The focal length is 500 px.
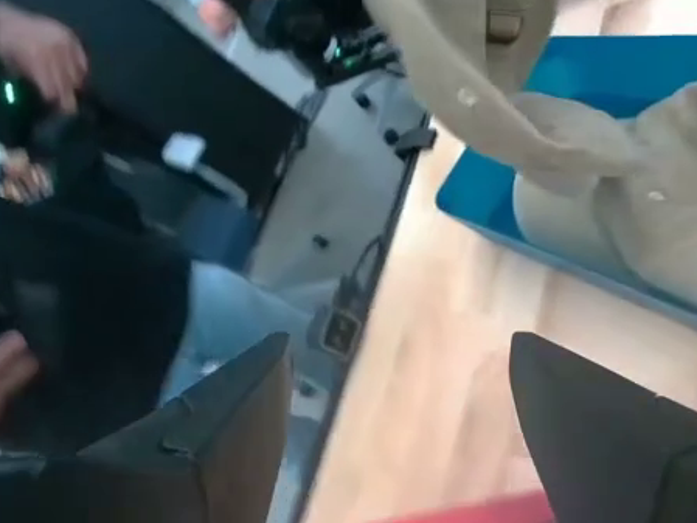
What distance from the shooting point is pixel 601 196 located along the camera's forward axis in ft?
1.023

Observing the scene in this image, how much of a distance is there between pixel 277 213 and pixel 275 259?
314 mm

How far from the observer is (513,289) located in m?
0.444

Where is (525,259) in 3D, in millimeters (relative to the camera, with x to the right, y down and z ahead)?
(159, -1, 448)

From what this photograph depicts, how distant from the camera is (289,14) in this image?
2.456ft

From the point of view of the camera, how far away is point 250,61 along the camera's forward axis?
8.789 ft

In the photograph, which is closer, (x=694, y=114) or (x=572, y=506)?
(x=572, y=506)

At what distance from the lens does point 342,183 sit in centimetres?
227.6

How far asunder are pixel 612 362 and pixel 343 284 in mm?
281

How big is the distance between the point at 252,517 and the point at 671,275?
28.7 centimetres

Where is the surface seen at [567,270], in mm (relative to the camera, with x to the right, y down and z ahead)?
(177, 8, 401)

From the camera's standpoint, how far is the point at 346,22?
32.37 inches

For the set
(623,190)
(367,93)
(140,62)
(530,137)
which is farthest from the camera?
(367,93)

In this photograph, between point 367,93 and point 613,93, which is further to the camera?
point 367,93

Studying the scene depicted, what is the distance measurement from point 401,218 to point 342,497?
30.7 centimetres

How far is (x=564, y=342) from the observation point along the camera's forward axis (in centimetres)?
39.1

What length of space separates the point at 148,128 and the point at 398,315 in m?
1.950

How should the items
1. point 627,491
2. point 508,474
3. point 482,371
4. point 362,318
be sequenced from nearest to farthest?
point 627,491, point 508,474, point 482,371, point 362,318

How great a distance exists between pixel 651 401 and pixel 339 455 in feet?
1.527

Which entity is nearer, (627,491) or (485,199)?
(627,491)

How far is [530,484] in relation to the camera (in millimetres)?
363

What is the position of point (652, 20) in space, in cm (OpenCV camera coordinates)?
(28.3, -22.4, 46.2)

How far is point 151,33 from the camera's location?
2.207 metres
